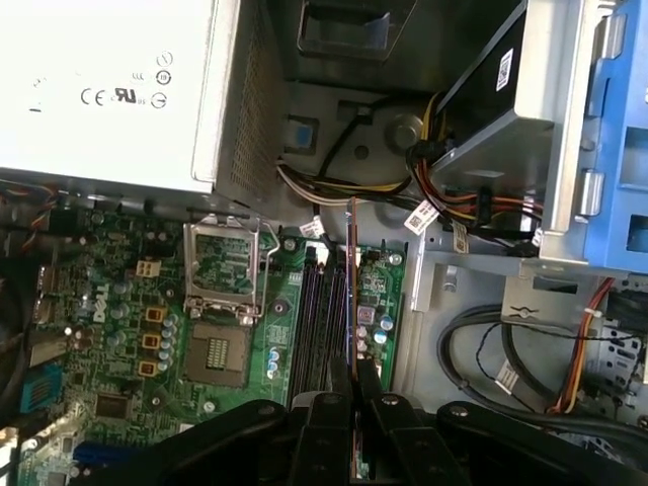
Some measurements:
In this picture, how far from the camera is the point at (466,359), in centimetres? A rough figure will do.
around 29 cm
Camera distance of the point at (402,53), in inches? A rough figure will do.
around 8 in
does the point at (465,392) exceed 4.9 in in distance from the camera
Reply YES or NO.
YES
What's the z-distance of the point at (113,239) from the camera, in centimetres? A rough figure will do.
around 27 cm
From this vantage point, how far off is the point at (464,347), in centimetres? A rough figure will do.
around 29 cm
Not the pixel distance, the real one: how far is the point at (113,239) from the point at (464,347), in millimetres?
around 257 mm
